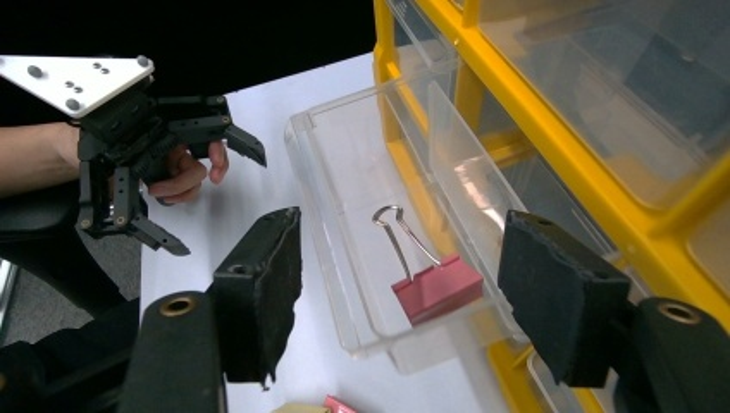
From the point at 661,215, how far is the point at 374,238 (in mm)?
271

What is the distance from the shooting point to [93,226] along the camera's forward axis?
0.26m

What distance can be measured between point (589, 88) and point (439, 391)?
245 mm

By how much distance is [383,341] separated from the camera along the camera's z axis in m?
0.12

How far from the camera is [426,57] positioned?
0.683 ft

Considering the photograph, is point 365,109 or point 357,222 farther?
point 357,222

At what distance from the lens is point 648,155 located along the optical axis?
4.23 inches

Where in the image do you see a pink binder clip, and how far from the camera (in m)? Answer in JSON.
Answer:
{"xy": [436, 288], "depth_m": 0.194}

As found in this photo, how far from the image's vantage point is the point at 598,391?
16.4cm

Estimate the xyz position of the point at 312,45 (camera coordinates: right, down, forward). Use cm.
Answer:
(-9.3, -28.8, 66.7)

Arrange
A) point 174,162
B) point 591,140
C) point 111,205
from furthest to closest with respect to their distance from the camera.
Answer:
point 174,162 → point 111,205 → point 591,140

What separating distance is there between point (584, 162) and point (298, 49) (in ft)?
2.06

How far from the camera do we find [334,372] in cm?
30.3

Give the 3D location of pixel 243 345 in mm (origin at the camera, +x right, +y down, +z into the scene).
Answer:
(-23, 26, 71)

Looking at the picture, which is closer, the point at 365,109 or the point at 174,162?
the point at 365,109

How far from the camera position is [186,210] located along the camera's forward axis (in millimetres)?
414

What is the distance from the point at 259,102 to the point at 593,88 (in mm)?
444

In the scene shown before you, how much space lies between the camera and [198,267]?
14.65 inches
